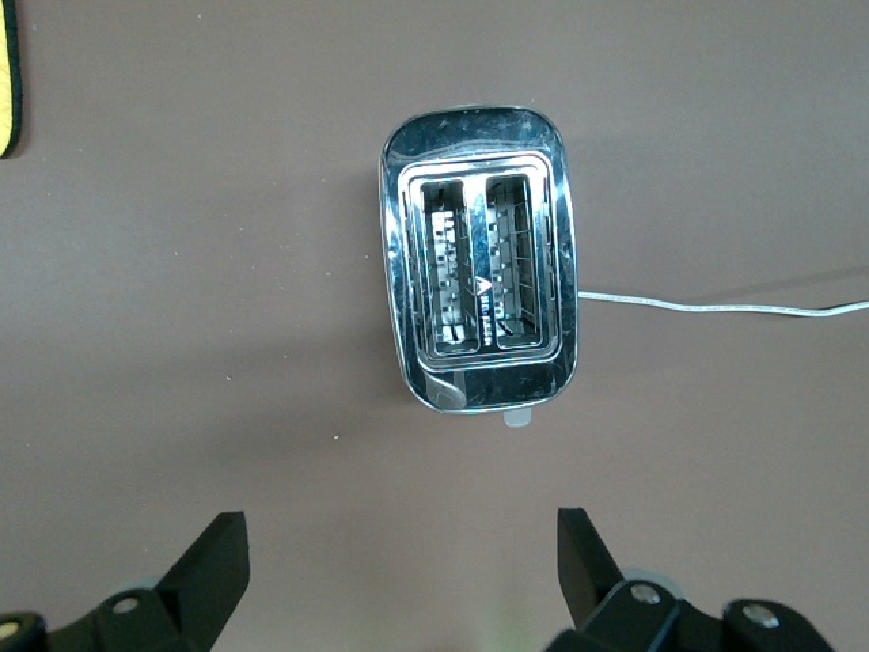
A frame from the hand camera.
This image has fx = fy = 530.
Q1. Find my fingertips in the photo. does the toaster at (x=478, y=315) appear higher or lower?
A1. In the photo, the toaster at (x=478, y=315) appears higher than the fingertips.

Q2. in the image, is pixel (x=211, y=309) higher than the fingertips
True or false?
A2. True.

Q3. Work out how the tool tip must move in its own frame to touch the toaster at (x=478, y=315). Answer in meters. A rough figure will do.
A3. The hand-frame displacement from the fingertips to the toaster at (x=478, y=315) is 0.05m to the right, 0.04m up and 0.28m forward.

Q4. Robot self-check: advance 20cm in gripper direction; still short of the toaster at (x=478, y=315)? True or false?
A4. true

